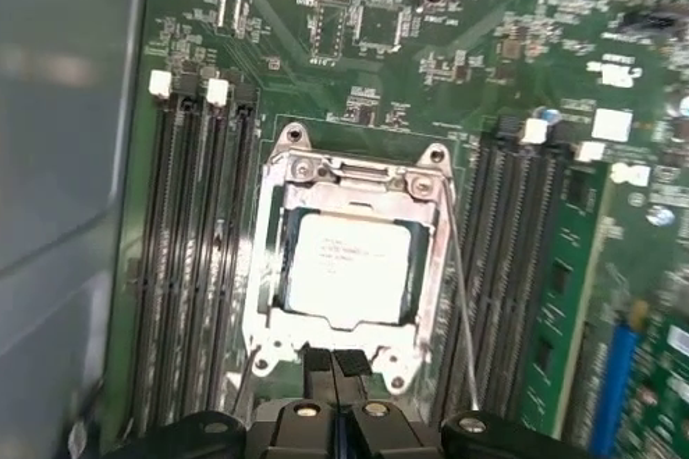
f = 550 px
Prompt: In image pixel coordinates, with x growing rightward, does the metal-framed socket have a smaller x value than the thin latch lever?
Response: yes

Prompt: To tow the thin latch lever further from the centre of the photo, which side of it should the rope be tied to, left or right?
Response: right

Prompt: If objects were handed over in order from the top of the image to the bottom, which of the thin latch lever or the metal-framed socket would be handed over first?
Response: the metal-framed socket

